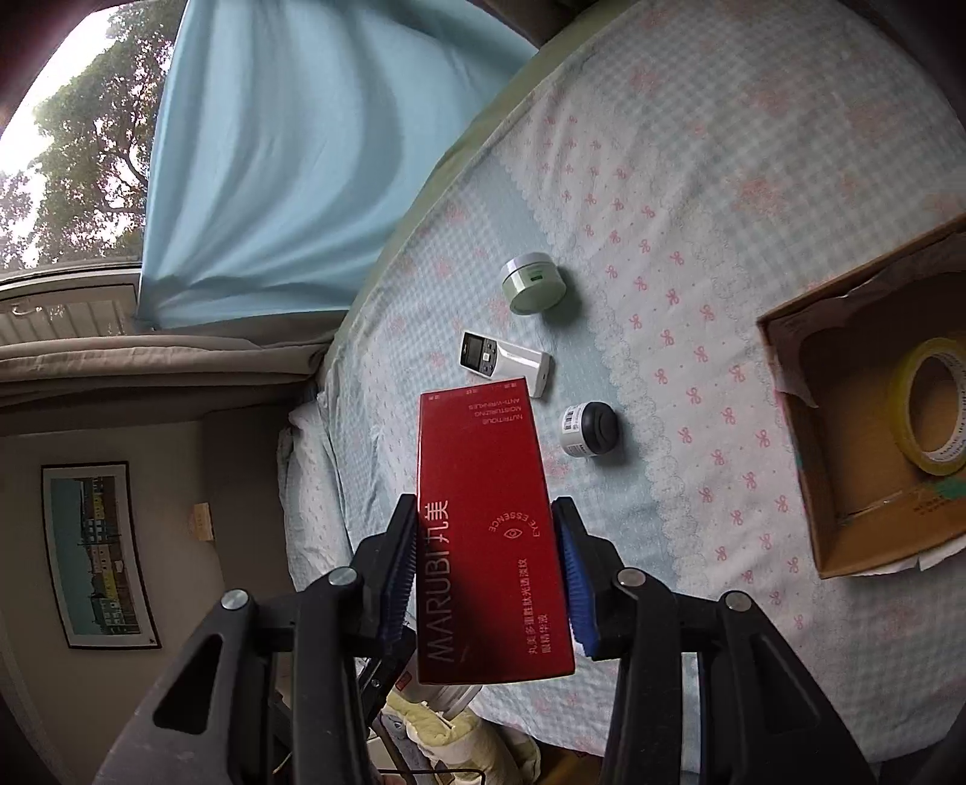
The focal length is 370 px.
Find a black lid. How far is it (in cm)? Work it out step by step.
Pixel: (589, 430)
Opposite edges: (600, 401), (600, 454)
Apparent span = 454 - 401 = 53 px
Physical span ≈ 5.2 cm
Depth = focal length × physical span / apparent span = 370 × 5.2 / 53 = 36.3 cm
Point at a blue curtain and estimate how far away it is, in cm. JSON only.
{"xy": [290, 151], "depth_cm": 60.8}
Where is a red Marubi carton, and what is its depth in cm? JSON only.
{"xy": [486, 532], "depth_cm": 10.3}
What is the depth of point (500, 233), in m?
0.48
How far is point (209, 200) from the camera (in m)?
0.62
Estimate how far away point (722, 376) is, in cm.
27.8
